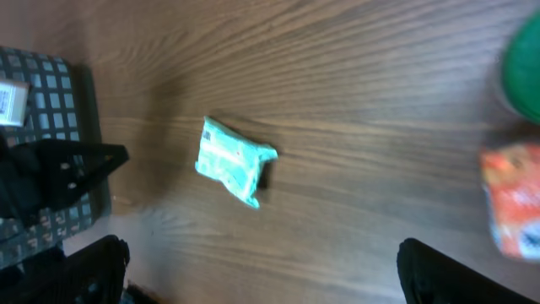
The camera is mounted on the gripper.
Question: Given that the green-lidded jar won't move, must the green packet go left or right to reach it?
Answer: right

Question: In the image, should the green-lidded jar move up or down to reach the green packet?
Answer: down

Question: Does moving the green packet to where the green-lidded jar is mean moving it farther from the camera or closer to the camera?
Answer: closer

